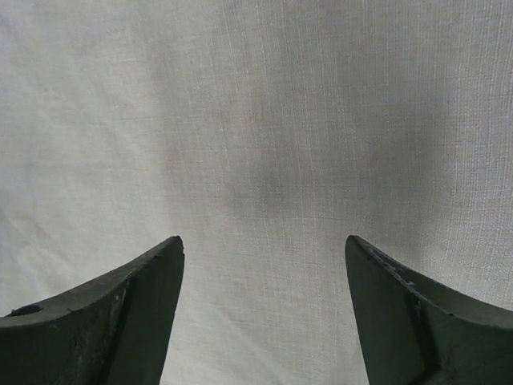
What's the sideways correction so the jaws line up with the cloth at [262, 127]?
0.1 cm to the left
find the forward offset of the cloth at [262, 127] from the fingertips along the approach axis
[a] 7.2 cm
[b] 4.7 cm
[c] 10.9 cm
b
